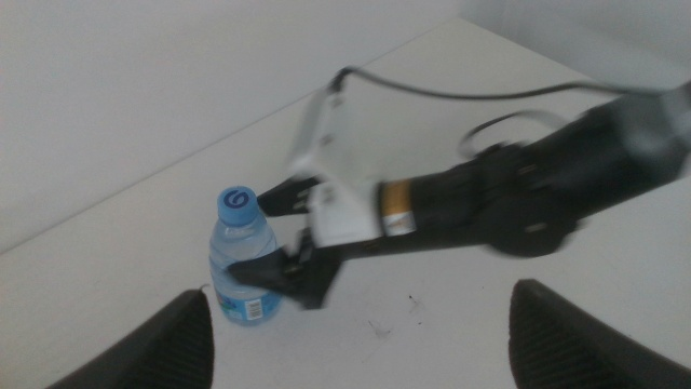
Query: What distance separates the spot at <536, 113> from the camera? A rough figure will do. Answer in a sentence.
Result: By my estimate, the spot at <536, 113> is 67 cm from the camera.
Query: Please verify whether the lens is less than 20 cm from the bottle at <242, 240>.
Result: no
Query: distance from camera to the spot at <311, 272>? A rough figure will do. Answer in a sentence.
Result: The spot at <311, 272> has a depth from the camera of 37 cm.
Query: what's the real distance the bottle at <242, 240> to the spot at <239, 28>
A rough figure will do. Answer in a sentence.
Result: The actual distance between the bottle at <242, 240> and the spot at <239, 28> is close to 32 cm.
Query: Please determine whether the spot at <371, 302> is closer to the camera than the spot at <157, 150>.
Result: yes
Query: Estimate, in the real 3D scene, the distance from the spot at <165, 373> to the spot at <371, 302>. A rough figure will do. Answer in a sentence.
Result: The spot at <165, 373> and the spot at <371, 302> sit about 43 cm from each other.
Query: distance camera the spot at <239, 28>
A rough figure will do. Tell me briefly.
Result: The spot at <239, 28> is at a depth of 60 cm.
